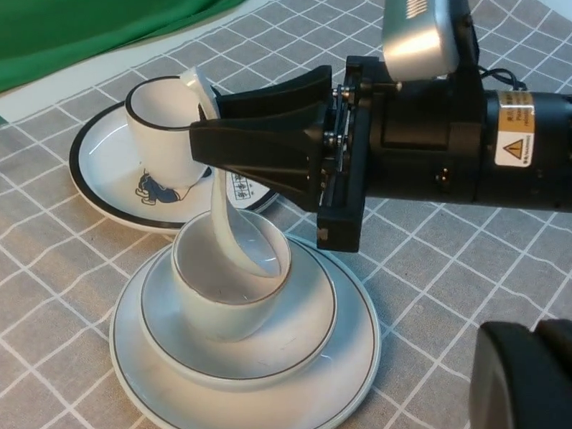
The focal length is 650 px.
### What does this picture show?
A black robot gripper is at a white spoon standing in a pale cup on stacked dishes, with another cup on a dark-rimmed plate behind, all on a grey checked surface.

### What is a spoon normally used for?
Eating, stirring or scooping food.

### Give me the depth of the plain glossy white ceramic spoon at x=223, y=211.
about 383 mm

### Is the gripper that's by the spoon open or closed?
It looks closed or nearly closed, with its fingers around the spoon's handle.

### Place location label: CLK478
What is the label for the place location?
The place location label is CLK478.

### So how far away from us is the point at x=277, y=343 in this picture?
about 438 mm

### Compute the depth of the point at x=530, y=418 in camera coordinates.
about 87 mm

